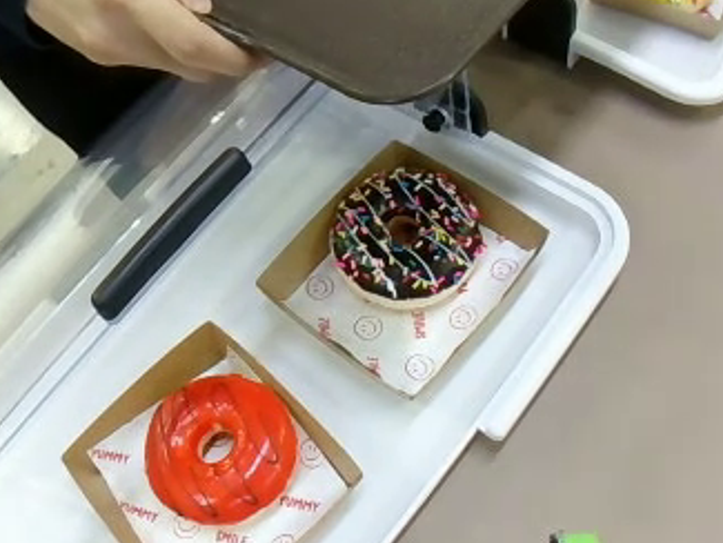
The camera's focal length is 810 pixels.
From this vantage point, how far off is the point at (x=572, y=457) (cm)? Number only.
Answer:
46.3
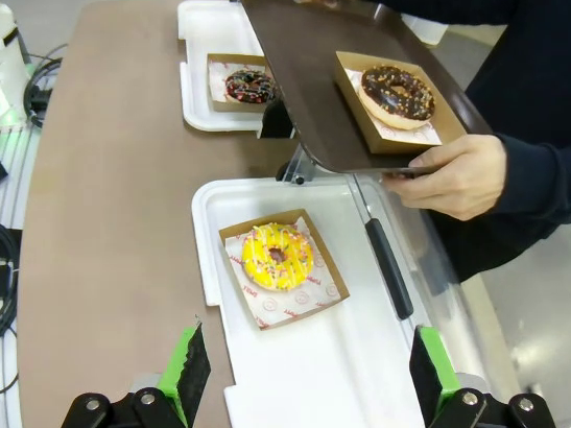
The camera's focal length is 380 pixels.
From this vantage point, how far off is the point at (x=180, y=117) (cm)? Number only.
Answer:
61.7
